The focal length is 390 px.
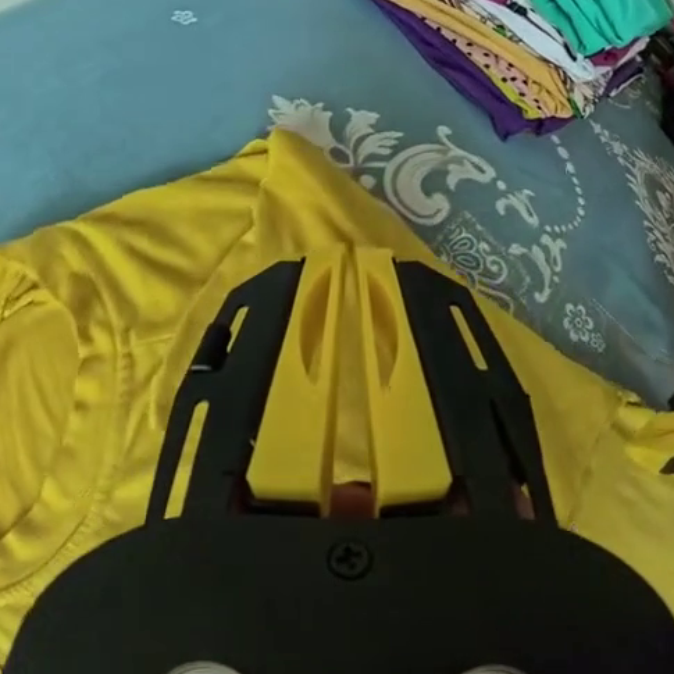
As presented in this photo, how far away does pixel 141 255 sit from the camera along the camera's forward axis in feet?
0.768

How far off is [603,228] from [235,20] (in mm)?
511

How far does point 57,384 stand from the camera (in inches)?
8.35

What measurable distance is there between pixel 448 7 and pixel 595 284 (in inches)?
14.36

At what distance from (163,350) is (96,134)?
191 millimetres

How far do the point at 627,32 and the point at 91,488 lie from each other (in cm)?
58.9

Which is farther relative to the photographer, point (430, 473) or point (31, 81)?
point (31, 81)

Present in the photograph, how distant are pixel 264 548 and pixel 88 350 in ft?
0.720

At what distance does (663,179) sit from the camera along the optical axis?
519mm

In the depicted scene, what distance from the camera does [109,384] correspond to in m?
0.219

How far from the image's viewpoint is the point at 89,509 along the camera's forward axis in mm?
200

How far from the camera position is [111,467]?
0.210 meters

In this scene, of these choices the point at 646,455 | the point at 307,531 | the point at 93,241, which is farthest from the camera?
the point at 646,455

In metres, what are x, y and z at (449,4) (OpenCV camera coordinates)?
(0.129, -0.373, 0.325)

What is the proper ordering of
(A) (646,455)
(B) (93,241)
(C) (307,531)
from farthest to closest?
(A) (646,455), (B) (93,241), (C) (307,531)

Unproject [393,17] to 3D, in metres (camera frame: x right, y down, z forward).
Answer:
(0.073, -0.414, 0.393)

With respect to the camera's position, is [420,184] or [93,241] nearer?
[93,241]

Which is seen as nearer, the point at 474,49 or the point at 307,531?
the point at 307,531

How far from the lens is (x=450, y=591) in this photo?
0.162 feet

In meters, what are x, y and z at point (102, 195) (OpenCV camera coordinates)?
(-0.177, -0.098, 0.247)

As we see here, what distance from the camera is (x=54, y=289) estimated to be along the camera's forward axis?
0.676ft

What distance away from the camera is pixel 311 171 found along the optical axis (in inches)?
10.79

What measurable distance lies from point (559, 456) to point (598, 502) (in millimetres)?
79
